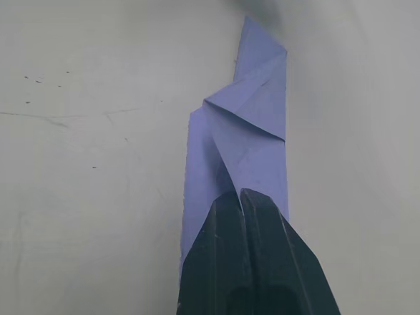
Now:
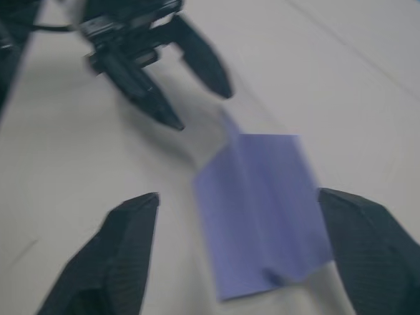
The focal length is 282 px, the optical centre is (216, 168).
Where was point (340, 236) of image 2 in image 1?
on the gripper
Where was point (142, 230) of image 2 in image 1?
on the gripper
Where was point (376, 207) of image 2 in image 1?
on the gripper
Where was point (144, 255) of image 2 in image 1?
on the gripper
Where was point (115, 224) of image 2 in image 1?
on the gripper
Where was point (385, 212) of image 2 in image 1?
on the gripper
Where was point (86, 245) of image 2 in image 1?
on the gripper
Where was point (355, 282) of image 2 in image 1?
on the gripper
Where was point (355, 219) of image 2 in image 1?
on the gripper
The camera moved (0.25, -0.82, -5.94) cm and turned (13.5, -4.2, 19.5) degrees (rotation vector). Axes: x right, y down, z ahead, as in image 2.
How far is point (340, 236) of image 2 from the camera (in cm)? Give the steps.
Match in image 1: it moves with the camera, so can't triangulate
Depth by eye: about 8.5 cm
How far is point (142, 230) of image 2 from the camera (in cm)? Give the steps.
Match in image 1: it moves with the camera, so can't triangulate
Depth by eye: about 8.2 cm
